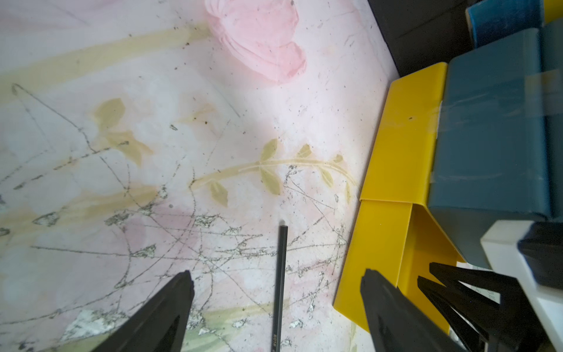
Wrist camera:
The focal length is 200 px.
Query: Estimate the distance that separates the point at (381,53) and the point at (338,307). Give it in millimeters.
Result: ~356 mm
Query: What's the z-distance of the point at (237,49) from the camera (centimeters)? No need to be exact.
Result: ~17 cm
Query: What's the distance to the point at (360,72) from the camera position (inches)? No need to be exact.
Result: ~11 in
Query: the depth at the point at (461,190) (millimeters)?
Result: ~180 mm
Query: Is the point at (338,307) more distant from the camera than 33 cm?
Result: No
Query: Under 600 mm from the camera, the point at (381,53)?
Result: Yes
